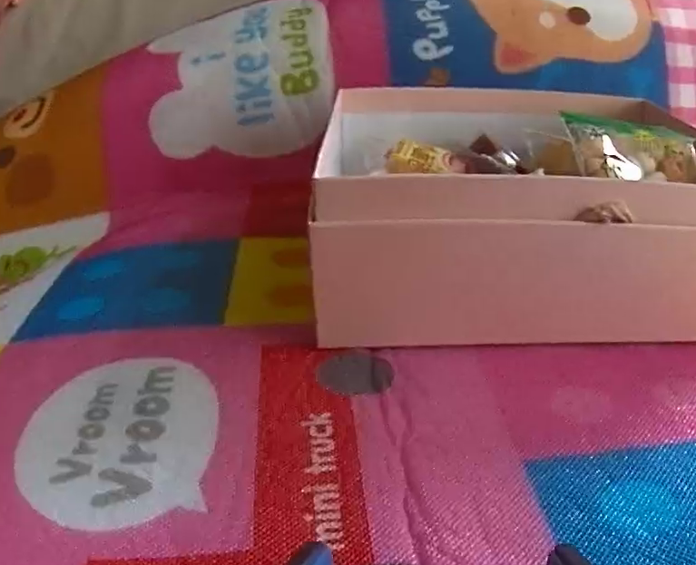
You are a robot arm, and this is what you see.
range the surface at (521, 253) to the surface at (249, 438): 11 cm
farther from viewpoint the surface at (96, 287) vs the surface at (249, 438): the surface at (96, 287)
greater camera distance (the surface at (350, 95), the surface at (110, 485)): the surface at (350, 95)
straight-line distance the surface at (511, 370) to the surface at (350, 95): 22 cm
